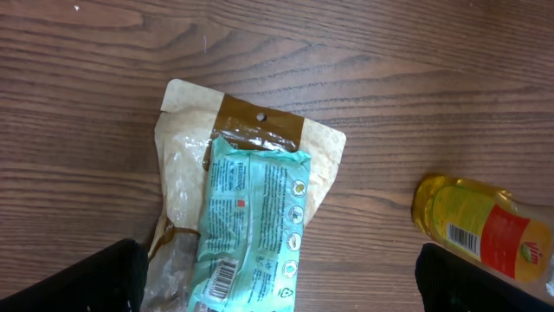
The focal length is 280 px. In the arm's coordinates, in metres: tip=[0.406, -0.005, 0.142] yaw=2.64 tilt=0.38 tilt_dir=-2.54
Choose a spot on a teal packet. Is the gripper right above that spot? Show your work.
Teal packet: pixel (256, 186)
Where the gripper would land: (249, 186)
Error right in the image ≈ 0.005 m
Error up in the image ≈ -0.001 m
Image right, in the arm's axes = (cos(yaw), sin(yaw)) = (cos(2.64), sin(2.64)) = (-0.877, 0.481)
Image up, in the arm's axes = (-sin(yaw), cos(yaw)) = (-0.481, -0.877)
Move = error right × image right + error up × image up = 0.005 × (-0.877, 0.481) + (-0.001) × (-0.481, -0.877) = (-0.004, 0.003) m
Target = tip + move = (0.406, -0.005) + (-0.004, 0.003) = (0.402, -0.002) m
Length of the move = √((-0.004)² + 0.003²) = 0.005 m
Lined up (within 0.02 m)? 0.005 < 0.02, so yes
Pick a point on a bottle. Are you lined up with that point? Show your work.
Bottle: pixel (489, 228)
Where the gripper would land: (249, 186)
Error right in the image ≈ 0.178 m
Error up in the image ≈ -0.033 m
Image right, in the arm's axes = (cos(yaw), sin(yaw)) = (cos(2.64), sin(2.64)) = (-0.877, 0.481)
Image up, in the arm's axes = (-sin(yaw), cos(yaw)) = (-0.481, -0.877)
Move = error right × image right + error up × image up = 0.178 × (-0.877, 0.481) + (-0.033) × (-0.481, -0.877) = (-0.140, 0.115) m
Target = tip + move = (0.406, -0.005) + (-0.140, 0.115) = (0.266, 0.110) m
Length of the move = √((-0.140)² + 0.115²) = 0.181 m
Lined up (within 0.02 m)? 0.181 ≥ 0.02, so no
